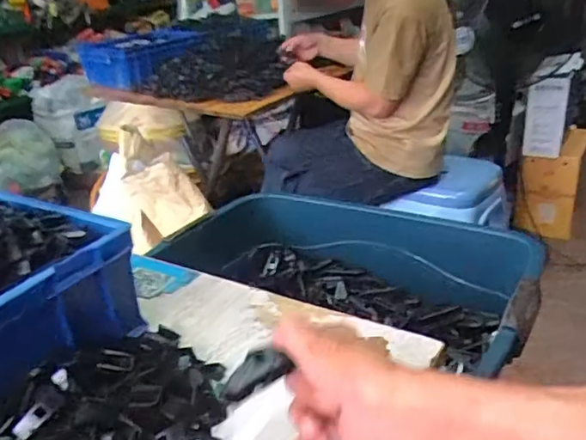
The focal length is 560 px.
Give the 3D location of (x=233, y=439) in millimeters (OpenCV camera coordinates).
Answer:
(-49, 181, 462)

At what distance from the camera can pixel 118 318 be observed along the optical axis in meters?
0.569

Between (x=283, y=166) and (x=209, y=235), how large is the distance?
2.338ft

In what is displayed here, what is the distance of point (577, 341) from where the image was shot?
5.542ft

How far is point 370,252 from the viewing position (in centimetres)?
98.6

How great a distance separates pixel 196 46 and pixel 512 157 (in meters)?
1.261

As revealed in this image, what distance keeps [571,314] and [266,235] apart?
1163 millimetres

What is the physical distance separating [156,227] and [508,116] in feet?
4.057

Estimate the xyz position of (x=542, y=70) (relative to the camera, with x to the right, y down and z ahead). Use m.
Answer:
(0.816, -0.490, 1.828)

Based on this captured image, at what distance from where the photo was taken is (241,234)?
1023 millimetres

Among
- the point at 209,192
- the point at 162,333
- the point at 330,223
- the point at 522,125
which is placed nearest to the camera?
the point at 162,333

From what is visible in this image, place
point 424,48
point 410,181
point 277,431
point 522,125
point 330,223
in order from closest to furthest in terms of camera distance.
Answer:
point 277,431, point 330,223, point 424,48, point 410,181, point 522,125

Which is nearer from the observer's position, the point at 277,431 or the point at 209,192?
the point at 277,431

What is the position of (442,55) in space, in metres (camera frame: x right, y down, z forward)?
(0.345, -0.378, 1.285)

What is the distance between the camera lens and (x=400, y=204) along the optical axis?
159.2 cm

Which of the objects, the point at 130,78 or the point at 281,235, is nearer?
the point at 281,235

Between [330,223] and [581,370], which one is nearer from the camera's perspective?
[330,223]

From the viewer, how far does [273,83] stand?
1712 mm

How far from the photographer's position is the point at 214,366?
0.535m

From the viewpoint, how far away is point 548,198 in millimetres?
2110

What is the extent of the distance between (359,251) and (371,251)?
24 millimetres

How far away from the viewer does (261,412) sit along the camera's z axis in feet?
1.519

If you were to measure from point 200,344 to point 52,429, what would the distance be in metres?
0.174
